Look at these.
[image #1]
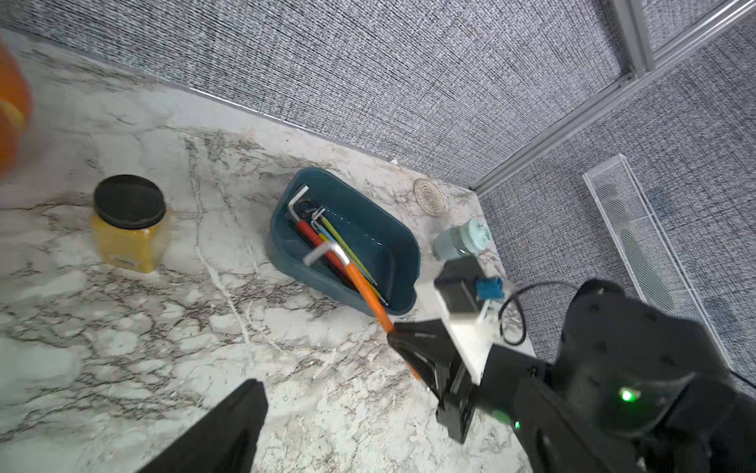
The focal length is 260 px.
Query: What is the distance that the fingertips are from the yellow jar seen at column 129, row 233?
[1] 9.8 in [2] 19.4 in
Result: [1]
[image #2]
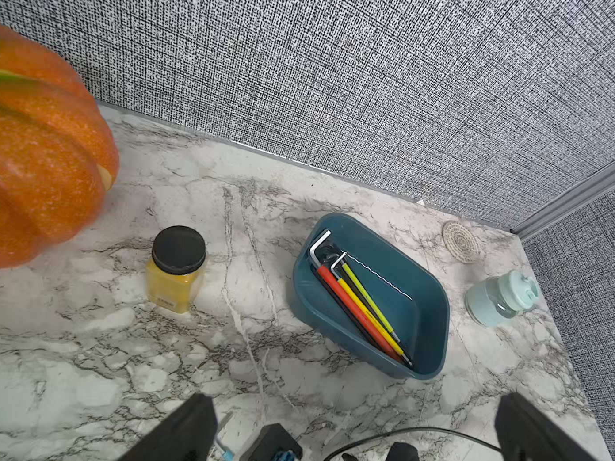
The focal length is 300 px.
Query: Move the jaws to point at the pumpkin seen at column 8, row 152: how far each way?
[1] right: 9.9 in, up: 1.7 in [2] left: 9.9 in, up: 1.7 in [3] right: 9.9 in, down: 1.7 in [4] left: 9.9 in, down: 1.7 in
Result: [2]
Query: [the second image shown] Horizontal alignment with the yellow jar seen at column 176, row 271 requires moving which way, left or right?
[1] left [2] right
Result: [1]
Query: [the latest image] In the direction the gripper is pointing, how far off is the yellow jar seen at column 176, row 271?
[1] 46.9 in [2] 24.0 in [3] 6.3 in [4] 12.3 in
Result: [3]
